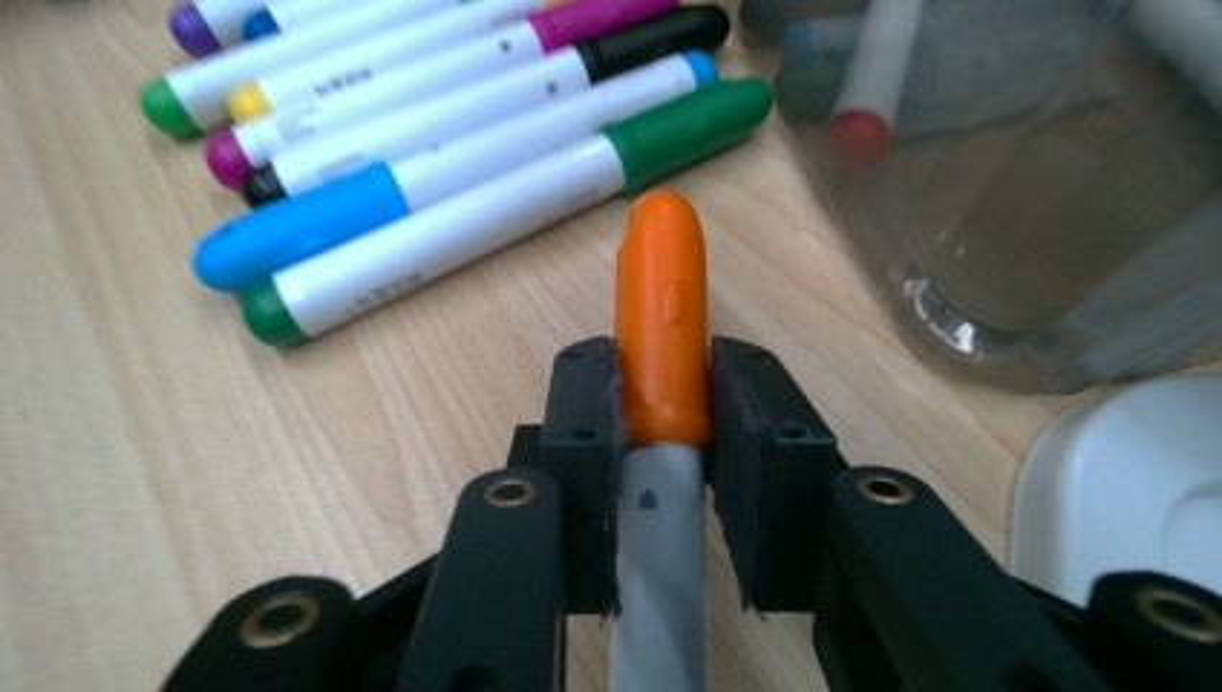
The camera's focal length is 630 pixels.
**Question:** Looking at the orange marker, how wide is it?
**Answer:** About 1.6 centimeters across.

**Question:** Depth reading at the orange marker?
**Answer:** Its depth is about 10.1 centimeters.

